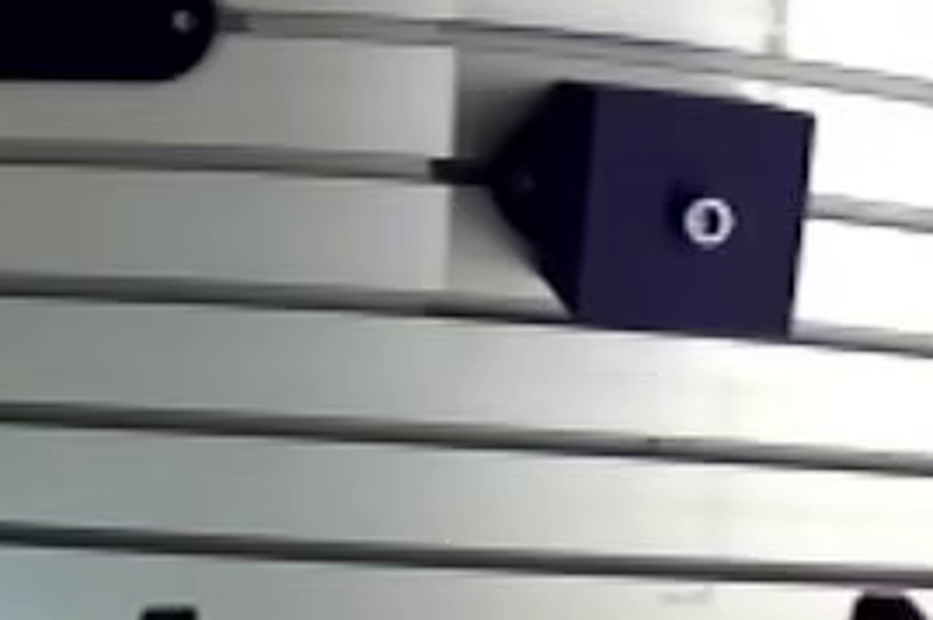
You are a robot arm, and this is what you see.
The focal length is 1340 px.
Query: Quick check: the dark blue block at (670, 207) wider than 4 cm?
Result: Yep
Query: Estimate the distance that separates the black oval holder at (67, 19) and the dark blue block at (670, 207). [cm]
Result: 21.4 cm
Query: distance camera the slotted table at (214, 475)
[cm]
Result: 51.4 cm
